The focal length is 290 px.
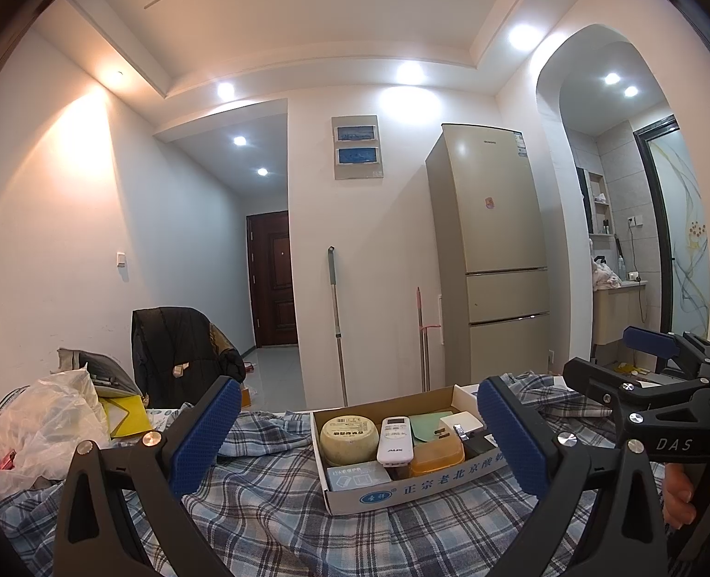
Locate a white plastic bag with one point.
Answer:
[42,423]

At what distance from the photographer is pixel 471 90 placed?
178.2 cm

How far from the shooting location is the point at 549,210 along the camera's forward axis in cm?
150.5

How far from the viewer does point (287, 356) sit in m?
3.764

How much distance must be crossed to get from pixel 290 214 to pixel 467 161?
1142mm

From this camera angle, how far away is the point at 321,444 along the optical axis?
31.2cm

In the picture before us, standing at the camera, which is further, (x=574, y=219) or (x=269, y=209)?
(x=269, y=209)

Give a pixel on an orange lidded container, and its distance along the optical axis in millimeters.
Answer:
(437, 453), 266 millimeters

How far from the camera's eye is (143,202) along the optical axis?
5.828 feet

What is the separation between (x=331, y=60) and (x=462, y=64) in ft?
3.079

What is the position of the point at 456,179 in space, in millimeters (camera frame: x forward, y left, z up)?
(1310, -514, 558)

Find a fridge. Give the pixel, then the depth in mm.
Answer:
(495, 261), 1315 mm

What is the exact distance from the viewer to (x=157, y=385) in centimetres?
117.9

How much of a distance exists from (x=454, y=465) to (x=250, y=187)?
14.289ft

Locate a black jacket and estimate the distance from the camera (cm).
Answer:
(176, 349), 126.7 cm

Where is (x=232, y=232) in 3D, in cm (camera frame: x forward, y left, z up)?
(387.4, 180.6, 83.5)

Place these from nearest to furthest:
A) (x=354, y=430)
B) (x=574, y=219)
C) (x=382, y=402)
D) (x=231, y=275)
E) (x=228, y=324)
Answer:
(x=354, y=430), (x=382, y=402), (x=574, y=219), (x=228, y=324), (x=231, y=275)

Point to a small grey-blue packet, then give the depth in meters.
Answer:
(356,476), 0.259 meters

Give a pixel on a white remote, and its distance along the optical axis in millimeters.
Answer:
(396, 441), 306 millimeters

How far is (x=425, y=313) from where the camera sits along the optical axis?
5.902 ft

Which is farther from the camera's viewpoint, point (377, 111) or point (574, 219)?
point (377, 111)

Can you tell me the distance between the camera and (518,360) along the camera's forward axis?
1330 millimetres

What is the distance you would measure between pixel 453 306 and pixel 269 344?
3.571 m
